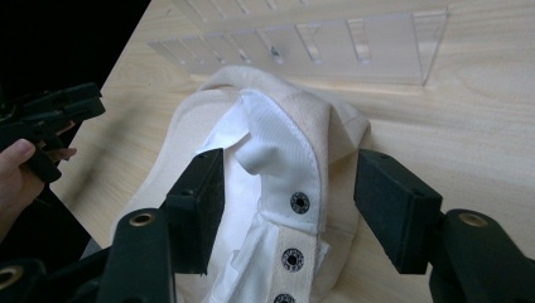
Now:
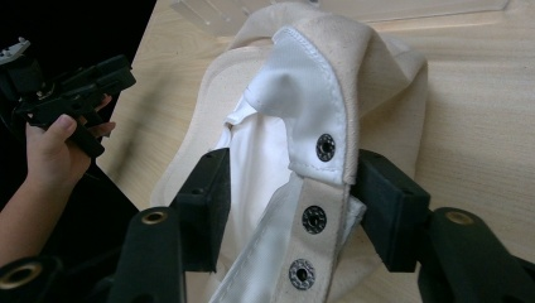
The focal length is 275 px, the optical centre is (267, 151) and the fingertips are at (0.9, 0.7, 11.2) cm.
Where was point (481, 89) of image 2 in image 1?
[407, 146]
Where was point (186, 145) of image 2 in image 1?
[152, 176]
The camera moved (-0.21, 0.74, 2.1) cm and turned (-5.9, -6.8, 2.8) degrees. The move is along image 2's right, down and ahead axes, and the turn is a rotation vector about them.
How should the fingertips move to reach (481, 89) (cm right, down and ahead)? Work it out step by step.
Match in image 1: (407, 146)
Lens distortion: small
Without the rotation = (407, 146) rotated by (5.9, 6.8, -2.8) degrees = (451, 108)
Disparity in x = 451 - 481 = -30 px
Pixels from centre = 451 - 267 = 184 px
Depth = (focal length * move right - pixels from centre * move ahead) / disparity = (275 * (-0.21) - 184 * 2.1) / (-30) = (-57.75 - 386.4) / (-30) = -444.15 / (-30) = 14.8 cm
Right of the camera ~ 11.7 cm
Down from the camera ~ -3.4 cm
Offset = (right, down, depth) - fingertips = (11.7, -3.4, 14.8) - (0.9, 0.7, 11.2) = (10.8, -4.1, 3.6) cm
Between the fingers? no
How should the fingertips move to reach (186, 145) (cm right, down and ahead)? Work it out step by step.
Match in image 1: (152, 176)
Lens distortion: small
Without the rotation = (152, 176) rotated by (5.9, 6.8, -2.8) degrees = (190, 152)
Disparity in y = 152 - 145 = 7 px, too small to triangulate
Depth ~ 30.4 cm
Right of the camera = (x - centre x) * depth / focal length = (186 - 267) * 30.4 / 275 = -9.0 cm
Down from the camera = (y - centre y) * depth / focal length = (145 - 151) * 30.4 / 275 = -0.7 cm
Offset = (right, down, depth) - fingertips = (-9.0, -0.7, 30.4) - (0.9, 0.7, 11.2) = (-9.9, -1.4, 19.2) cm
Between the fingers? no
